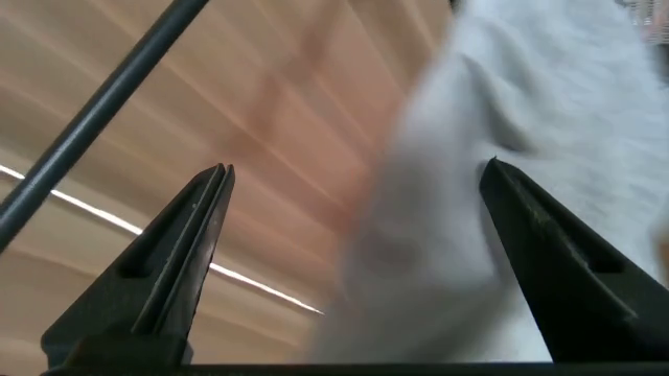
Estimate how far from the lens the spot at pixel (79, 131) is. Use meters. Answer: 0.267
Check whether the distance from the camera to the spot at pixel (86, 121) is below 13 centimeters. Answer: no
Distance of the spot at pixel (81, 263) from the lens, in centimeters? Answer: 56.0
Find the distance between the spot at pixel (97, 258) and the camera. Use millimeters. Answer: 577
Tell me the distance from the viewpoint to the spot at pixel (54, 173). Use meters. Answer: 0.265
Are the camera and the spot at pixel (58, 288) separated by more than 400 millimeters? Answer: yes
